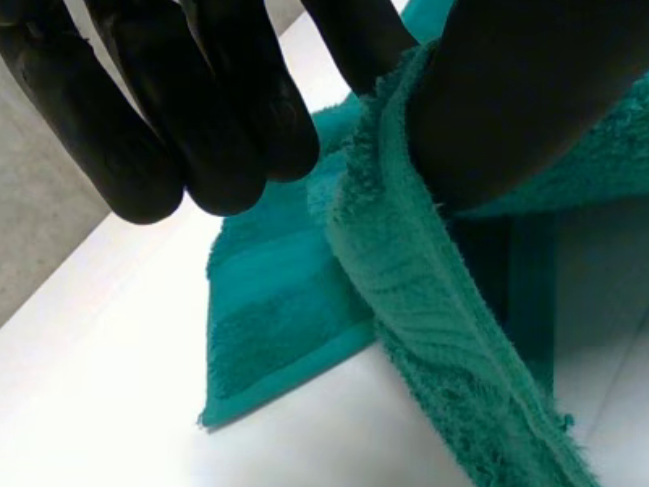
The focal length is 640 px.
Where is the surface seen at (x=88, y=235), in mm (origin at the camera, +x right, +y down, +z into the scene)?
(-238, -8, 631)

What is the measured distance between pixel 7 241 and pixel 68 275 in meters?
0.070

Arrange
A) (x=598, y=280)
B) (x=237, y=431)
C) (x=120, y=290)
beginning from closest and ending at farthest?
(x=598, y=280) → (x=237, y=431) → (x=120, y=290)

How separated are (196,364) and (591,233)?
0.697 ft

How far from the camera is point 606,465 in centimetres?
18.8

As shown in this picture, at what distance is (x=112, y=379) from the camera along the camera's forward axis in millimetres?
392

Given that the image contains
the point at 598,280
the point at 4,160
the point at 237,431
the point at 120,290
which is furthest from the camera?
the point at 4,160

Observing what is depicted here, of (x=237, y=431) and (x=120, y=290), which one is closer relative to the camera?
(x=237, y=431)

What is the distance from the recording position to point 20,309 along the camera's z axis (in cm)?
59.0

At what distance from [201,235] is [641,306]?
320 millimetres

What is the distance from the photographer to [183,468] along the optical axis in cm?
29.4

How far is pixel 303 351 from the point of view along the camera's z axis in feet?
0.982

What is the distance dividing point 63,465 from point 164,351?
0.271ft

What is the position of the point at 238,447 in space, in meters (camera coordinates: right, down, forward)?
(-0.038, 0.091, 0.284)

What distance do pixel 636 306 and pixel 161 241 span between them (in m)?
0.374

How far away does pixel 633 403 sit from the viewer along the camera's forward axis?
7.74 inches

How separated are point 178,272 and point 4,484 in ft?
0.556

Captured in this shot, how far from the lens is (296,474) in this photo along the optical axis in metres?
0.255

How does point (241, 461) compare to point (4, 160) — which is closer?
point (241, 461)

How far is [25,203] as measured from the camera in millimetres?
591

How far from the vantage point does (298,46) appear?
2.222 ft

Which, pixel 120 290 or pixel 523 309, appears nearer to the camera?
pixel 523 309

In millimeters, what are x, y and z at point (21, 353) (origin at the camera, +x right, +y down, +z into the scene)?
(-248, 90, 510)
